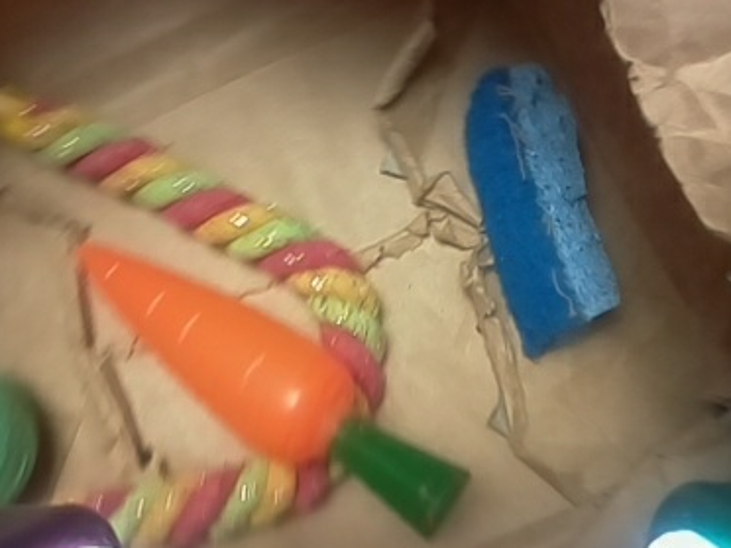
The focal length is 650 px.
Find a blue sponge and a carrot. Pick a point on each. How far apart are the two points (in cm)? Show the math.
Blue sponge: at (541, 205), depth ~ 16.3 cm
Carrot: at (224, 352), depth ~ 17.0 cm
Offset in the image plane ~ 8.9 cm
Depth offset = 17.0 - 16.3 = 0.7 cm
Total distance = sqrt(offset in the image plane**2 + depth offset**2) = sqrt(8.9**2 + 0.7**2) = 8.9 cm
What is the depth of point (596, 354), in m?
0.18
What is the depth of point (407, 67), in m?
0.18
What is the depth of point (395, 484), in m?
0.15
